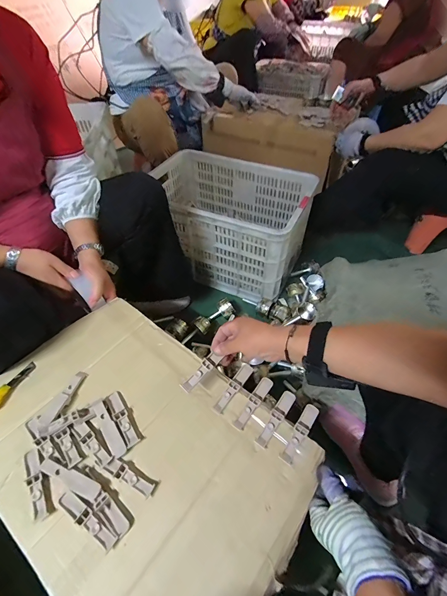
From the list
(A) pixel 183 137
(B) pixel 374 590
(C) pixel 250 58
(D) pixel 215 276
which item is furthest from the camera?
(C) pixel 250 58

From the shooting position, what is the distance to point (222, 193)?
45.72 inches

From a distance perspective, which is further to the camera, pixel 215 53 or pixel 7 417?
pixel 215 53

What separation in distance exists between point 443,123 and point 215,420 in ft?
3.390

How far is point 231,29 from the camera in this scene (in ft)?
6.217

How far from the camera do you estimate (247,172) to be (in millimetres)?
1041

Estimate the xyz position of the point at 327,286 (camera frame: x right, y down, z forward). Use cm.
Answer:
(31.6, -3.4, 89.7)

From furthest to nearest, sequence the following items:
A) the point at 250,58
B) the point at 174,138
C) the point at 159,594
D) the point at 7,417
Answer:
the point at 250,58
the point at 174,138
the point at 7,417
the point at 159,594

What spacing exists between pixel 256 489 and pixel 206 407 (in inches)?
5.33

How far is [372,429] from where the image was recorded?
2.003ft

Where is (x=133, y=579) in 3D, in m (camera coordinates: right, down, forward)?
(-0.107, 0.333, 0.348)

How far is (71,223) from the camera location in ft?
2.162

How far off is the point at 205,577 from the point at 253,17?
2548 millimetres

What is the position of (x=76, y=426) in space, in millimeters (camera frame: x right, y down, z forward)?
(-228, 200, 457)

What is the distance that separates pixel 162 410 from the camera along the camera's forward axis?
485 millimetres

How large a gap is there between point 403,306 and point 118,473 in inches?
29.97

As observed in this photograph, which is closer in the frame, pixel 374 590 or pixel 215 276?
pixel 374 590

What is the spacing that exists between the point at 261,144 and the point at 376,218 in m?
0.582

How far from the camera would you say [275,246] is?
805 millimetres

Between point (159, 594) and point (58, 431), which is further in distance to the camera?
point (58, 431)

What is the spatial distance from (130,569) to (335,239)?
137.6 cm

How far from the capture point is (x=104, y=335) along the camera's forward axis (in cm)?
57.6

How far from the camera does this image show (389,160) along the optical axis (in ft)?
3.238
